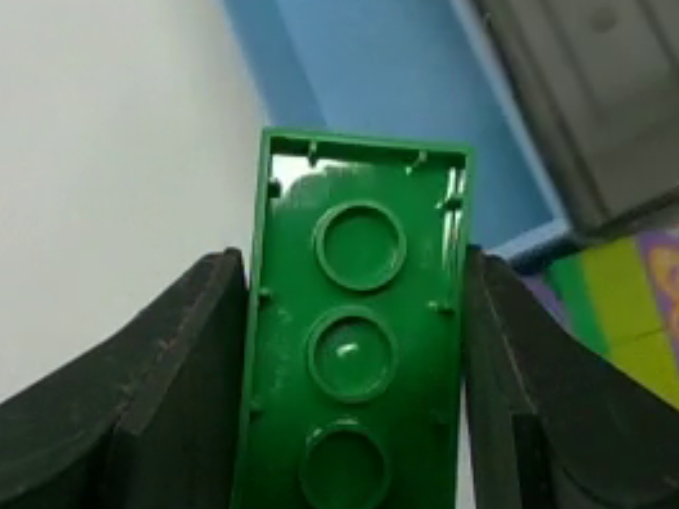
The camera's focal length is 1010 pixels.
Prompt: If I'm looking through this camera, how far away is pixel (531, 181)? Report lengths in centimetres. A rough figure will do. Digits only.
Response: 36

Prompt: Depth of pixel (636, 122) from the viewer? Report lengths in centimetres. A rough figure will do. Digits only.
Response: 36

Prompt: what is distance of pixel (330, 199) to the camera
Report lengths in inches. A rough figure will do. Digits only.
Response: 6

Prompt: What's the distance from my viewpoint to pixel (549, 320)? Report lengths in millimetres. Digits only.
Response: 112

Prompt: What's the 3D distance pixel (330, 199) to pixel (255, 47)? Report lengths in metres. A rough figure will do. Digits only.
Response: 0.21

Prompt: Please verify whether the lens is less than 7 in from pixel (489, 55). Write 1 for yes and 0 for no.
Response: 0

